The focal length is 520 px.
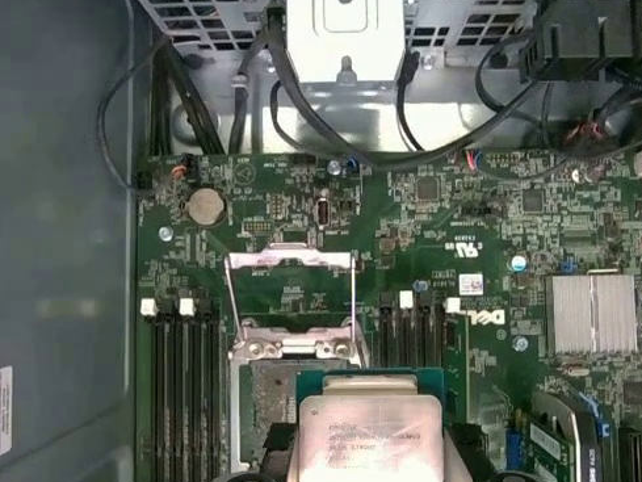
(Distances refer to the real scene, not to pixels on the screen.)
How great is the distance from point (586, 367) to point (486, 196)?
4.22 inches

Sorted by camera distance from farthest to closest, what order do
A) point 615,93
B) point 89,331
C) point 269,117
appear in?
point 269,117
point 615,93
point 89,331

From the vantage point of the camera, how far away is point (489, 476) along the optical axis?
0.379ft

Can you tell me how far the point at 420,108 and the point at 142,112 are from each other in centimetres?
16.2

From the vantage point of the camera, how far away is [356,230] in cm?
28.8

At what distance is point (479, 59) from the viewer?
1.016ft

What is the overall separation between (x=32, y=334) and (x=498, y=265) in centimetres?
22.4

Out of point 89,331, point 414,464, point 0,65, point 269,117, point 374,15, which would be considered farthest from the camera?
point 269,117

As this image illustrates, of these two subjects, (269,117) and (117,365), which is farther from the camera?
(269,117)

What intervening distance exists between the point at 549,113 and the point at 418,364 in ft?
0.519

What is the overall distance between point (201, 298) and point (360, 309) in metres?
0.085

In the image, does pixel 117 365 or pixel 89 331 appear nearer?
pixel 89 331

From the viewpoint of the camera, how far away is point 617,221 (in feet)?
0.919

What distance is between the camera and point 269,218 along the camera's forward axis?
0.291m

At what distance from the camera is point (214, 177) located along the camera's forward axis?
0.968ft

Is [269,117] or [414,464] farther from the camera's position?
[269,117]

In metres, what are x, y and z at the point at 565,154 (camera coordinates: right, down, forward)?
(0.134, -0.048, 0.280)

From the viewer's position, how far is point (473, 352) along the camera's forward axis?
280 mm

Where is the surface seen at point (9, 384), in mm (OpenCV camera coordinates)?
(-110, 51, 188)

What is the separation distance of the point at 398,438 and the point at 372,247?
14.6cm

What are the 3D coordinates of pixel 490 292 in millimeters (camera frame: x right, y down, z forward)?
(93, 28, 282)

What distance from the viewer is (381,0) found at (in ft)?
0.698

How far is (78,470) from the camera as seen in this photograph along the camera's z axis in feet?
0.768
